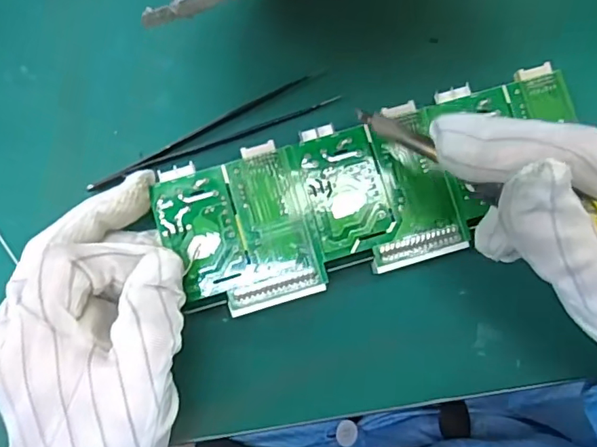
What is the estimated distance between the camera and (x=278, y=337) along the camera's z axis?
0.911ft

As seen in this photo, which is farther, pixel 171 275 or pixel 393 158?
pixel 393 158

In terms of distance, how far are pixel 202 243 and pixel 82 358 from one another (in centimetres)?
7.2

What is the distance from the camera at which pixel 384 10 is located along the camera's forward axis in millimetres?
275

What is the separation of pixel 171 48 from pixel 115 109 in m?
0.042

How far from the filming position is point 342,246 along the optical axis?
251 mm

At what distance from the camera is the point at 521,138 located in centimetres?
18.4

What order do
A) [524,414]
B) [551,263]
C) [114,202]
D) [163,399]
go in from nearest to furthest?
[551,263] < [163,399] < [114,202] < [524,414]

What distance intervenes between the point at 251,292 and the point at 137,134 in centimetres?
10.0

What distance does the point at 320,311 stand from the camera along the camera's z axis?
27.7cm

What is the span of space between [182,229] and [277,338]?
0.075 m

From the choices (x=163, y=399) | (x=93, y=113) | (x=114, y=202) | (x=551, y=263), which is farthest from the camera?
(x=93, y=113)

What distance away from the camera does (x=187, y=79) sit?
0.276 meters

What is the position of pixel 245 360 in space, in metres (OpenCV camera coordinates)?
(-0.027, 0.070, 0.276)

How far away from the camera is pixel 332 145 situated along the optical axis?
25.4 centimetres

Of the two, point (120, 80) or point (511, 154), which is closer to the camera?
point (511, 154)

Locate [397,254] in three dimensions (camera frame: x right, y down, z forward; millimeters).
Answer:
(47, 15, 249)

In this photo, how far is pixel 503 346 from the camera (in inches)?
10.56

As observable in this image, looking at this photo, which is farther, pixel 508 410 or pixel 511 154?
pixel 508 410

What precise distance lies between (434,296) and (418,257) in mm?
35

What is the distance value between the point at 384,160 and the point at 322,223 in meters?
0.042

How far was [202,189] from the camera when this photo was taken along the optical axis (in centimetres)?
25.4

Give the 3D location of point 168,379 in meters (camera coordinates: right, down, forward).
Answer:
(-0.051, 0.062, 0.214)
